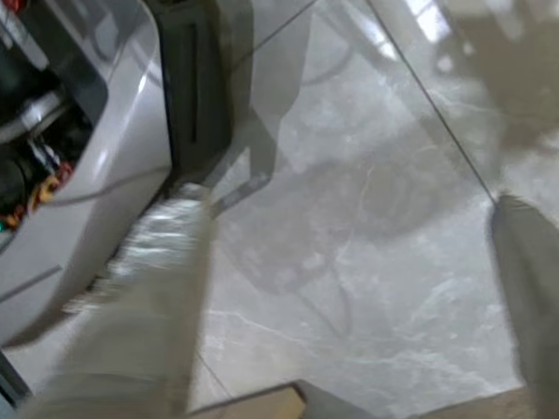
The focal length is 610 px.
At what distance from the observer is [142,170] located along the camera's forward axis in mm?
640

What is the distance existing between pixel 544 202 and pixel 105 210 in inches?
19.76

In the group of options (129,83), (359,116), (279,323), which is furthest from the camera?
(279,323)

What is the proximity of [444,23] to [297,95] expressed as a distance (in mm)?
206

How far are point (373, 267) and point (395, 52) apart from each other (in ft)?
0.973

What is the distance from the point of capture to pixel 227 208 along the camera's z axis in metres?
0.913

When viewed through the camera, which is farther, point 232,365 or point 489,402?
point 232,365

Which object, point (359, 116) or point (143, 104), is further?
point (359, 116)

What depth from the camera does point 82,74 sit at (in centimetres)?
61.8

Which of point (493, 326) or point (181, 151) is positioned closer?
point (181, 151)

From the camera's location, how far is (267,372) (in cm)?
102.3

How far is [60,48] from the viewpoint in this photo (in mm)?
616

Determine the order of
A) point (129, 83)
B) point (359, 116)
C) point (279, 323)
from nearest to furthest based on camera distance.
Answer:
point (129, 83) < point (359, 116) < point (279, 323)

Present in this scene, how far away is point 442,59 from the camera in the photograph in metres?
0.699

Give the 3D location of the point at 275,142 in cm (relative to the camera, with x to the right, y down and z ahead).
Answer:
(-0.5, -9.0, 83.8)

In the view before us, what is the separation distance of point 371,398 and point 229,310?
0.889ft

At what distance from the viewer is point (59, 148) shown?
86.9cm

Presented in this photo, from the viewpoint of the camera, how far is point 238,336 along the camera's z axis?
1018mm

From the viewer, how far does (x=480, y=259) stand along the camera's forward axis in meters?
0.775

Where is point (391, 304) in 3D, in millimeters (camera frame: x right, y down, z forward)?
(160, 138, 862)

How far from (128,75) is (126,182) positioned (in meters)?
0.117

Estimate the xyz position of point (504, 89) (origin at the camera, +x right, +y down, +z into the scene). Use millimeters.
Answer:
(253, -134, 682)

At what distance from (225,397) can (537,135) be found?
0.710 m
